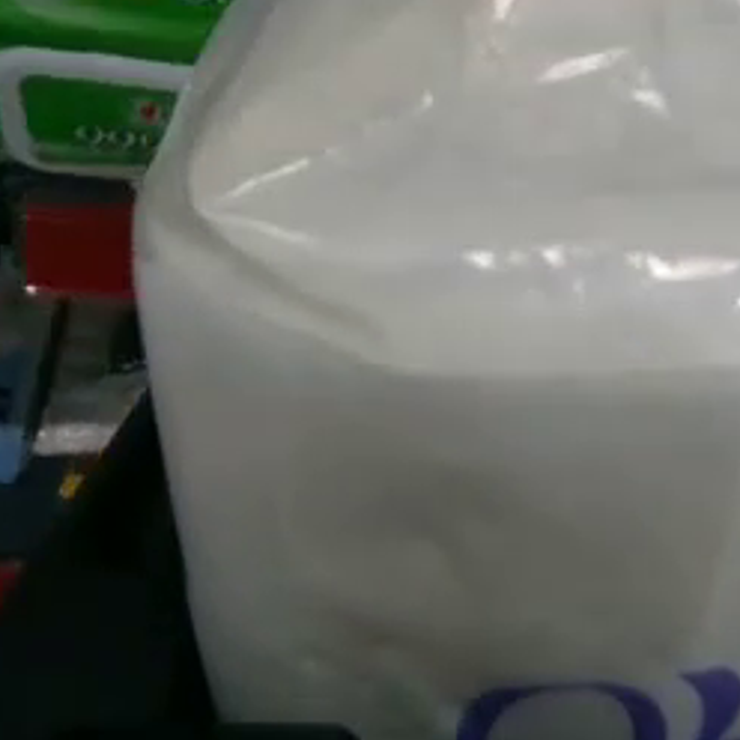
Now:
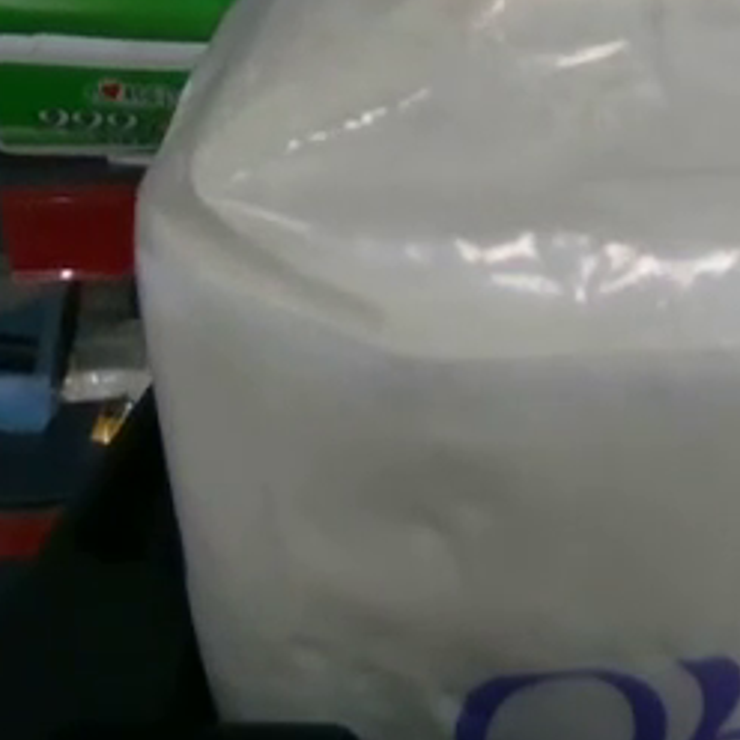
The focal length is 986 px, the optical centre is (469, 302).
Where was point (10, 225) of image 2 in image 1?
[28, 243]
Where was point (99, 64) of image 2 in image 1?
[141, 84]
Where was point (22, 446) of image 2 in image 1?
out of view
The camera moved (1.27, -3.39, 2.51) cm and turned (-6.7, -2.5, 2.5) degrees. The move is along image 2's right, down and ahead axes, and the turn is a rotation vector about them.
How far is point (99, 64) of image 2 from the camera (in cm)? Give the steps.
Same point in image 1: (141, 84)
Lens distortion: small
Without the rotation = (141, 84) rotated by (6.7, 2.5, -2.5) degrees = (167, -23)
Shift in y = -23 - 64 = -87 px
Pixels from centre = -23 - 302 = -325 px
Depth = (focal length * move down - pixels from centre * move ahead) / shift = (986 * (-3.39) - (-325) * 2.51) / (-87) = (-3342.54 - (-815.75)) / (-87) = -2526.79 / (-87) = 29.0 cm
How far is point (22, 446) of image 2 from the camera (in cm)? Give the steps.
Same point in image 1: out of view, so can't triangulate
Estimated depth: about 73.5 cm
